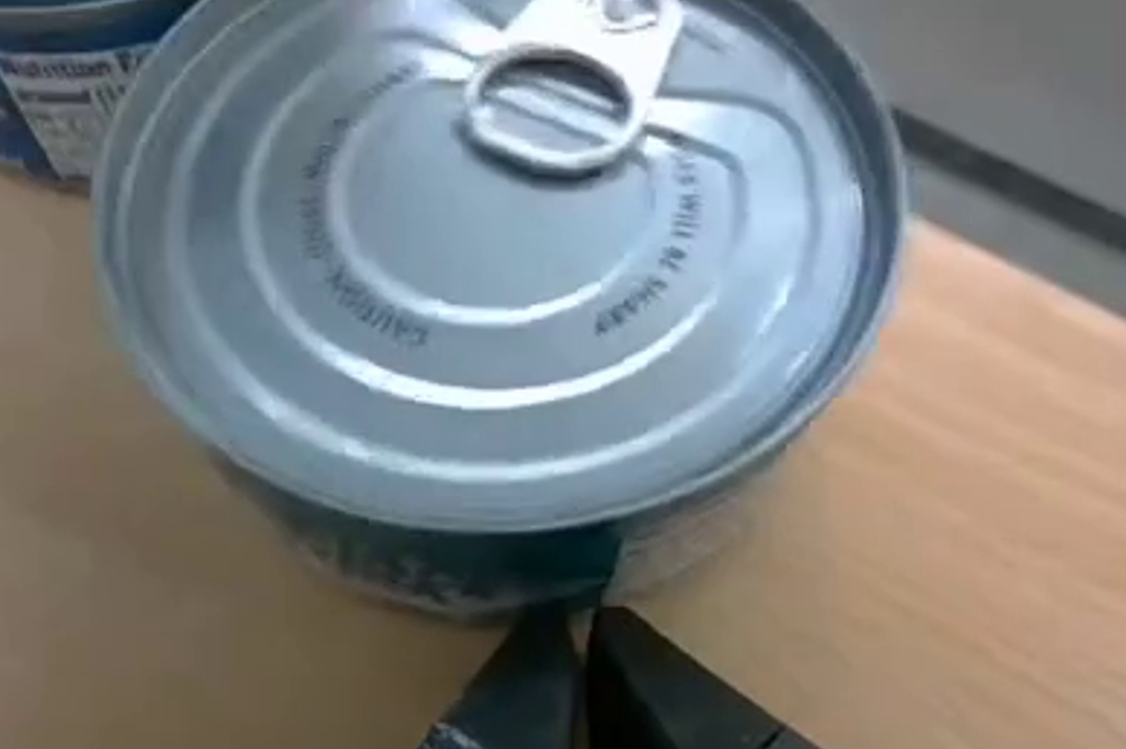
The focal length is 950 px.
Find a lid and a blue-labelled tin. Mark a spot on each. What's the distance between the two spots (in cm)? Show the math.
Lid: pixel (497, 207), depth: about 9.6 cm
Blue-labelled tin: pixel (21, 62), depth: about 12.2 cm
Offset in the image plane: about 6.8 cm
Depth offset = 12.2 - 9.6 = 2.6 cm
Total distance = sqrt(offset in the image plane^2 + depth offset^2) = sqrt(6.8^2 + 2.6^2) = 7.3 cm
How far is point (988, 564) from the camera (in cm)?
11.5
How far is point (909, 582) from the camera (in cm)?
11.4
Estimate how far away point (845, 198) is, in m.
0.10
